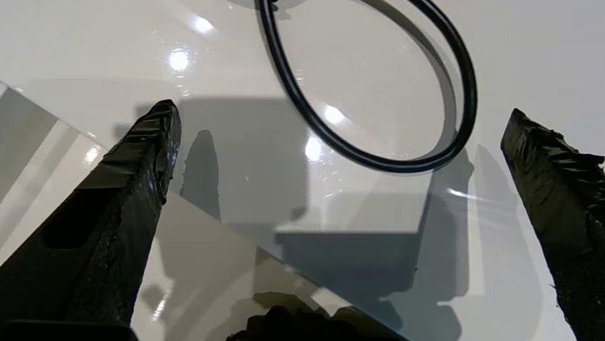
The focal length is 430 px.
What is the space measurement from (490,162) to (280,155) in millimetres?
74

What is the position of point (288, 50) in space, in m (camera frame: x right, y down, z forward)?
(-0.005, -0.041, 0.144)

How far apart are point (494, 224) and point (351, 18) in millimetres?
88

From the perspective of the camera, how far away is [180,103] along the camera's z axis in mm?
141

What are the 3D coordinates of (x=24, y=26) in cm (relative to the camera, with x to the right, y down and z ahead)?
(-9.0, -4.6, 13.5)

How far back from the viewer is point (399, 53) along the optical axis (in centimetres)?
14.8

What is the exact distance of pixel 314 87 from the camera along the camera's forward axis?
0.14 meters

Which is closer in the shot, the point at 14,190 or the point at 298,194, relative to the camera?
the point at 298,194

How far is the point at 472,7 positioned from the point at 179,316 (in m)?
0.24

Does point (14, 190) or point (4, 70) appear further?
point (14, 190)

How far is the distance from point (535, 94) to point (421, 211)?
6.0 centimetres

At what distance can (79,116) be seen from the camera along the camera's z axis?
13.8cm

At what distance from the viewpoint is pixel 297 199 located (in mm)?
145

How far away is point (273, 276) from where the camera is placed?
277 millimetres

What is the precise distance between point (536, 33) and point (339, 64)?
7.4cm

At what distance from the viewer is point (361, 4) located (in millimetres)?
146

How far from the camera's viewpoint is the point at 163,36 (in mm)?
140

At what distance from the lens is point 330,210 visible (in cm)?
14.6

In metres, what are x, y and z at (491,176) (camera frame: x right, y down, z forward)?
(0.067, 0.002, 0.152)

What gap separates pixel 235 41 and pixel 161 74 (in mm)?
27

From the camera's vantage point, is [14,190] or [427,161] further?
[14,190]
